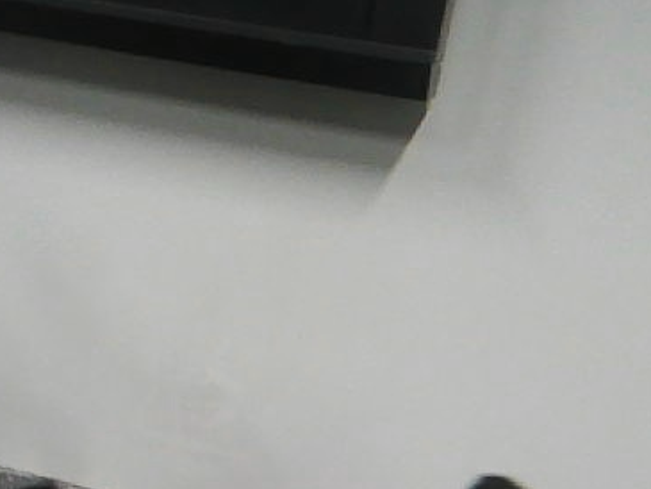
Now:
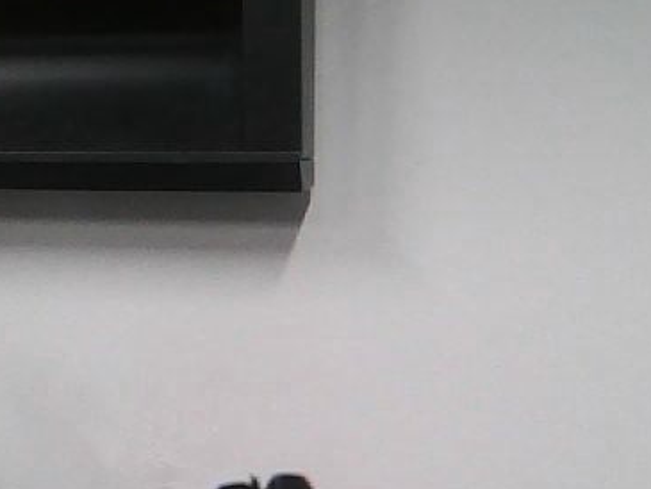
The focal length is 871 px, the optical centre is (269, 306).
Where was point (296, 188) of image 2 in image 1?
[420, 96]
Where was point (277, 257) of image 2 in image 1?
[376, 173]
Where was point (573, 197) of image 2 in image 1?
out of view
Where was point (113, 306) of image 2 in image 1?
[182, 201]
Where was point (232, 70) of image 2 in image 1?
out of view
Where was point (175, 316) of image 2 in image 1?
[249, 224]
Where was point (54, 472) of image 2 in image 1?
[91, 371]
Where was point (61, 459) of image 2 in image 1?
[101, 359]
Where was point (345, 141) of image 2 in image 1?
[481, 50]
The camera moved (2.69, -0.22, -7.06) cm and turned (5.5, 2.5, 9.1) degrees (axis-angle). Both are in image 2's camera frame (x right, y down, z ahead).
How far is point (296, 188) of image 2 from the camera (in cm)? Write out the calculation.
In image 1: (420, 96)
Lens distortion: small
Corrected for the turn = (420, 96) rotated by (-5.5, -2.5, -9.1) degrees = (351, 166)
Shift in x = 351 - 296 = 55 px
Pixels from centre = 351 - 269 = 82 px
Depth = (focal length * move right - pixels from centre * move ahead) / shift = (871 * 2.69 - 82 * (-7.06)) / 55 = (2342.99 - (-578.92)) / 55 = 2921.91 / 55 = 53.1 cm
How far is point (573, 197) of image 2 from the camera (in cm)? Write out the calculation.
In image 1: out of view, so can't triangulate
Estimated depth ≈ 56.0 cm
